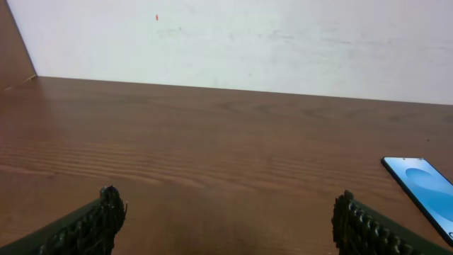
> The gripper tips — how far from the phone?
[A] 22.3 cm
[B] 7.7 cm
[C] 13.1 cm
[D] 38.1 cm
[D] 38.1 cm
